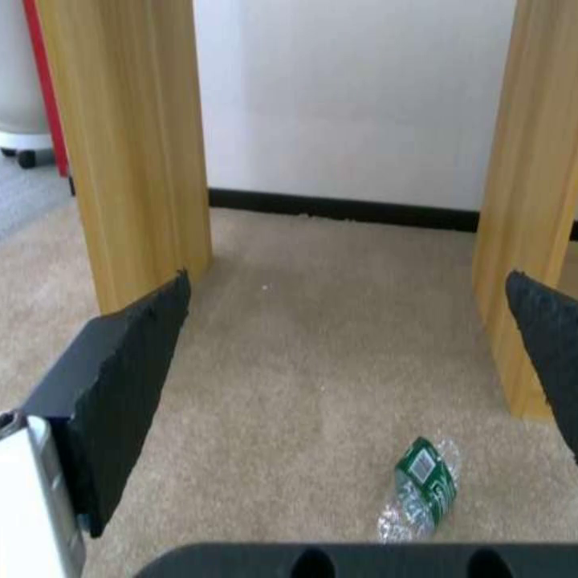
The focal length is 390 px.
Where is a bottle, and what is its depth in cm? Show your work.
Position in the image: (421, 500)
Endpoints: (395, 483), (453, 502)
Span in pixels = sqrt((453 - 395)**2 + (502 - 483)**2) = 61 px
Actual span ~ 7.5 cm
Distance from the camera = focal length * actual span / span in pixels = 390 * 7.5 / 61 = 48.0 cm
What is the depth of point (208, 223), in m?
0.97
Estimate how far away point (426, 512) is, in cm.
45.9
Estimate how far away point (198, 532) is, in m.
0.48
